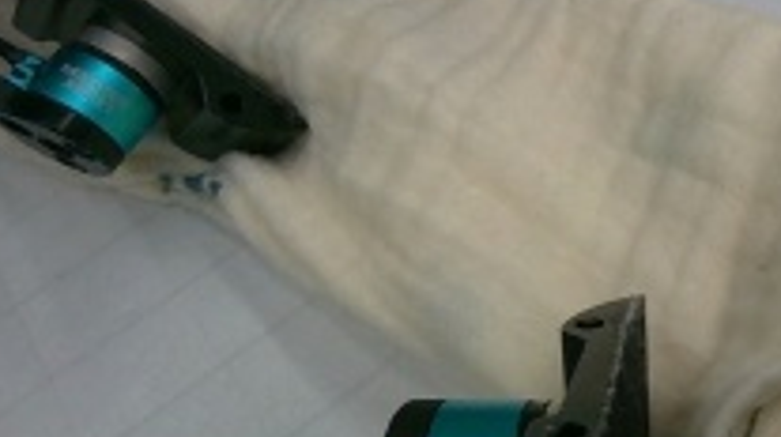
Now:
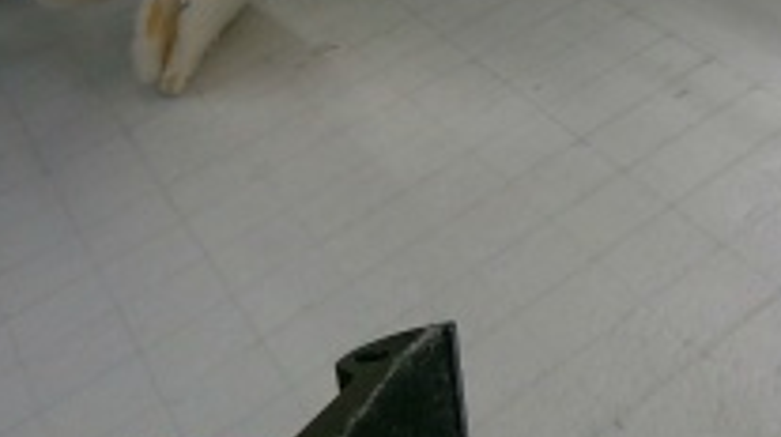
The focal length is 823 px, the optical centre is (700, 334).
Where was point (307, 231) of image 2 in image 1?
[2, 282]
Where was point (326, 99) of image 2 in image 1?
hidden
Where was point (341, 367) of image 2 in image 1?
on the gripper
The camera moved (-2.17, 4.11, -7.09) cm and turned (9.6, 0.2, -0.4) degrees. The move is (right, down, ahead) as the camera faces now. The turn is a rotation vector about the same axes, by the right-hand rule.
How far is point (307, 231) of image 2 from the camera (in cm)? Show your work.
Match in image 1: (2, 282)
Lens distortion: too large to triangulate
Depth by eye ≈ 21.5 cm
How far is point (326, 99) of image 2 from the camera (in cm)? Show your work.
Match in image 1: hidden, so can't triangulate
Depth by eye ≈ 25.3 cm
